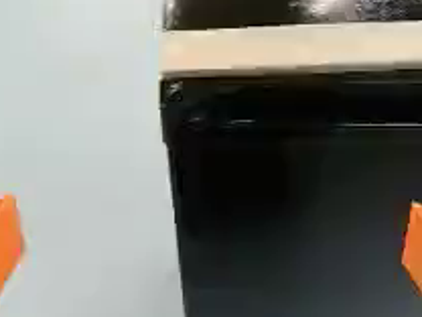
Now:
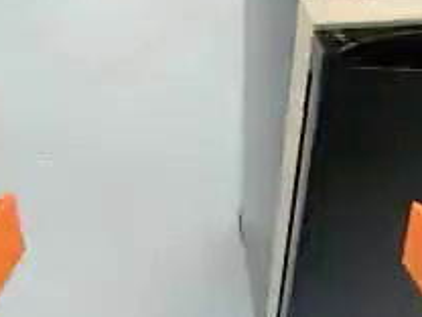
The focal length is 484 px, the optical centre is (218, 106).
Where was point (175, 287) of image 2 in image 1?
[113, 314]
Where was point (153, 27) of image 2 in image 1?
[122, 36]
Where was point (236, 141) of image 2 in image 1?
hidden
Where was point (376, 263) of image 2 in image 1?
out of view
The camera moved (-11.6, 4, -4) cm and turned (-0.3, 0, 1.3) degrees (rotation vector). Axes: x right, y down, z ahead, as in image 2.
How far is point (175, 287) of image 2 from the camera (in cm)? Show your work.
In image 1: (113, 314)
Lens distortion: small
Corrected for the turn = (113, 314) rotated by (0.3, 0, -1.3) degrees = (118, 313)
Shift in x = 118 - 175 = -57 px
Pixels from centre = 118 - 218 = -100 px
Depth = (focal length · move right - pixels from centre · move ahead) / shift = (484 · (-11.6) - (-100) · (-4)) / (-57) = (-5614.4 - 400) / (-57) = -6014.4 / (-57) = 105.5 cm
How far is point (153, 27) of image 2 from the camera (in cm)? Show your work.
In image 1: (122, 36)
Lens distortion: small
Corrected for the turn = (122, 36) rotated by (0.3, 0, -1.3) degrees = (120, 36)
Shift in x = 120 - 153 = -33 px
Pixels from centre = 120 - 218 = -98 px
Depth = (focal length · move right - pixels from centre · move ahead) / shift = (484 · (-11.6) - (-98) · (-4)) / (-33) = (-5614.4 - 392) / (-33) = -6006.4 / (-33) = 182.0 cm
